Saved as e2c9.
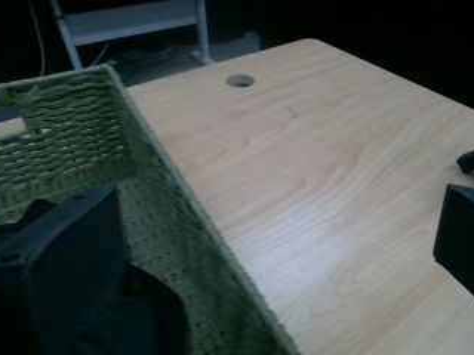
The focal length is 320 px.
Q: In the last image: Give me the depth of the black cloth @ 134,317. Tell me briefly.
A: Roughly 218 mm from the viewpoint.
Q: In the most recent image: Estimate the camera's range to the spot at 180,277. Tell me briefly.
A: 282 mm or so.
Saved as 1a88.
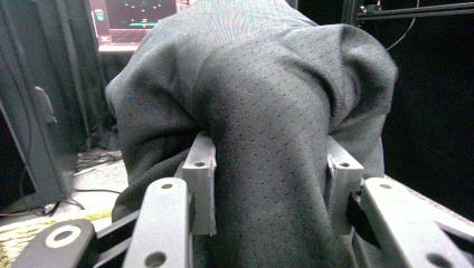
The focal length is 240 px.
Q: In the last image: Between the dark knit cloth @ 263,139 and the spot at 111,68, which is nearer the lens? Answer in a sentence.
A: I'd say the dark knit cloth @ 263,139.
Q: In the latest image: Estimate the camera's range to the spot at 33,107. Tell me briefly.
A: 1097 mm, roughly.
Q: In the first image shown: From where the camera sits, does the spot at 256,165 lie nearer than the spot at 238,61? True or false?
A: True.
